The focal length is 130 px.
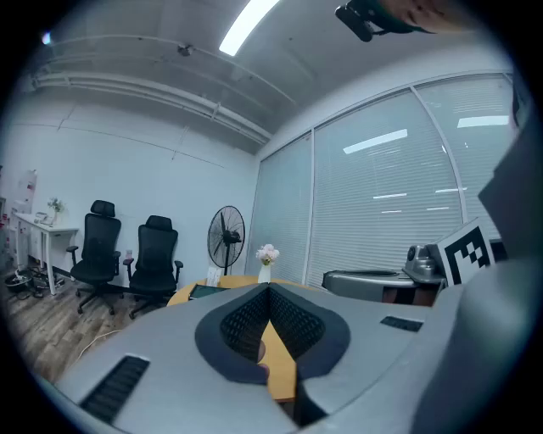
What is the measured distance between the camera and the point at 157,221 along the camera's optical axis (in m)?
1.366

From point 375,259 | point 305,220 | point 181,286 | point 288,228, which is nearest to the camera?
point 375,259

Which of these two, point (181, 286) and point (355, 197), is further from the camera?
point (181, 286)

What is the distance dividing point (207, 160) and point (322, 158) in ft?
5.865

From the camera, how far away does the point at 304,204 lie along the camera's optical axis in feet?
4.192

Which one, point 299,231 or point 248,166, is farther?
point 248,166

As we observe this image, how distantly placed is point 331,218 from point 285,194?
0.678 metres

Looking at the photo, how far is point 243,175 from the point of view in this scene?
230.1 centimetres

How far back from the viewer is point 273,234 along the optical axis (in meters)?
1.566

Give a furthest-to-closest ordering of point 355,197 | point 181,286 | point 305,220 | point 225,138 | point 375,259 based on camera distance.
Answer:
1. point 225,138
2. point 181,286
3. point 305,220
4. point 355,197
5. point 375,259

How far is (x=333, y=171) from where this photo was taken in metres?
1.065

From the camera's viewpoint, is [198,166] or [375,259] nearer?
[375,259]

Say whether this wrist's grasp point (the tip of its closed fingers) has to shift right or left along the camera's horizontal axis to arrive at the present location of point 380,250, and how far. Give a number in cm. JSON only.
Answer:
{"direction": "right", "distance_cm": 70.5}

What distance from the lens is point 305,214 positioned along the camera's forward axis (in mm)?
1243

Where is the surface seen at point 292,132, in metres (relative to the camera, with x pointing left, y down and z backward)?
(-0.288, -1.216, -1.646)

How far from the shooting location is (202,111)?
56.89 inches

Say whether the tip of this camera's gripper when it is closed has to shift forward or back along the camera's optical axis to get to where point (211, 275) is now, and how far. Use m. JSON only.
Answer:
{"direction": "forward", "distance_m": 0.638}

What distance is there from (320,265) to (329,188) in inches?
26.84

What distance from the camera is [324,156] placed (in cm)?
116.8

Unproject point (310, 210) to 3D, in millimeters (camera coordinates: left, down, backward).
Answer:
(-363, -55, -1172)

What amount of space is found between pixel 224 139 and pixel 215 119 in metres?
0.462

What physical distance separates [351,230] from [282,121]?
206.0cm

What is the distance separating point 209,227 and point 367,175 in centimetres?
200.4

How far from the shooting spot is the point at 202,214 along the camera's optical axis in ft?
6.048

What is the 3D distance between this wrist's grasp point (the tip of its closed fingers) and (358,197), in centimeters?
101.3

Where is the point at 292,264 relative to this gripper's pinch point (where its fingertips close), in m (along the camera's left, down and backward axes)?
(-0.194, 0.431, -1.134)

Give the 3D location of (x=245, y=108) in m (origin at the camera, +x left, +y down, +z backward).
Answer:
(0.511, -2.080, -1.989)
